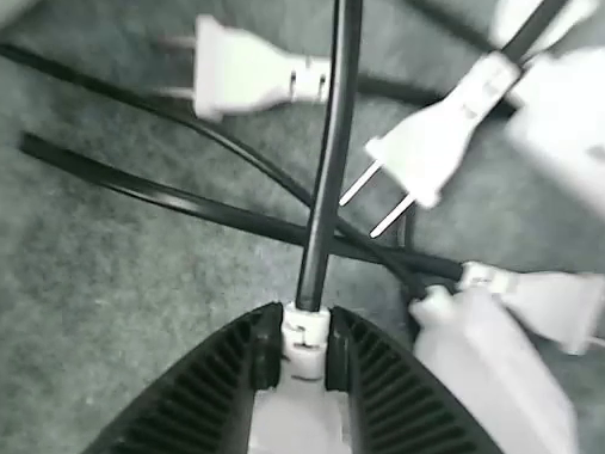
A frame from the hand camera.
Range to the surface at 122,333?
15.5 cm
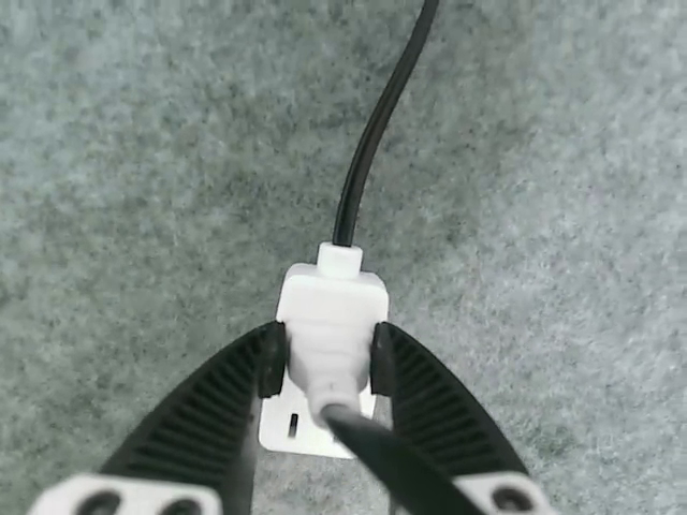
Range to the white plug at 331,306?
11.5 cm
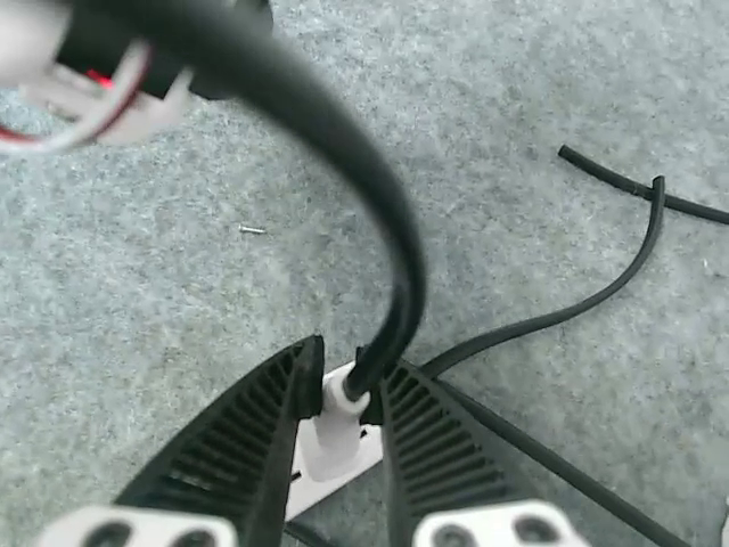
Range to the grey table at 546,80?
21.9 cm
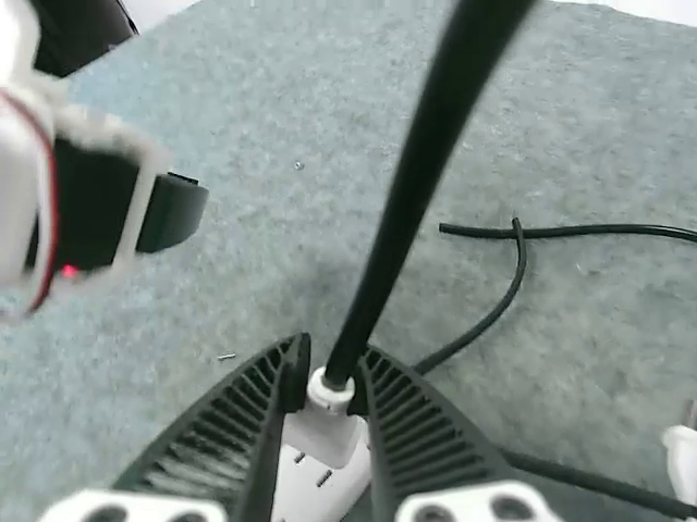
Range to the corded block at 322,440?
12.7 cm
